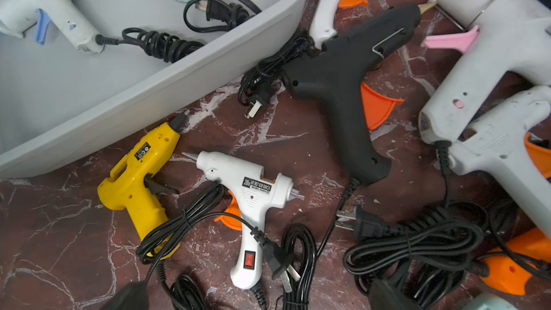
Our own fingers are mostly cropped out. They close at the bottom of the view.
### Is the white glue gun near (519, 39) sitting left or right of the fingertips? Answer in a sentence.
To line up with the white glue gun near (519, 39), the gripper must shift right.

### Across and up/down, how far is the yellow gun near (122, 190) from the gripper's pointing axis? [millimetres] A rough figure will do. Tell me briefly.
Move 147 millimetres left and 60 millimetres down.

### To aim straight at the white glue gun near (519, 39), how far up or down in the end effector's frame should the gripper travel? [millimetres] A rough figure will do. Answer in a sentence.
In the tool frame, the up-or-down offset from the tool line to the white glue gun near (519, 39) is 79 millimetres up.

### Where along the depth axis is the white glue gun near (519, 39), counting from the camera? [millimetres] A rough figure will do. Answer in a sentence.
The distance between the lens and the white glue gun near (519, 39) is 210 millimetres.

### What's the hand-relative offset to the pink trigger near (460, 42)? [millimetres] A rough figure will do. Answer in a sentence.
In gripper coordinates, the offset from the fingertips to the pink trigger near (460, 42) is 194 millimetres right, 76 millimetres up and 193 millimetres forward.

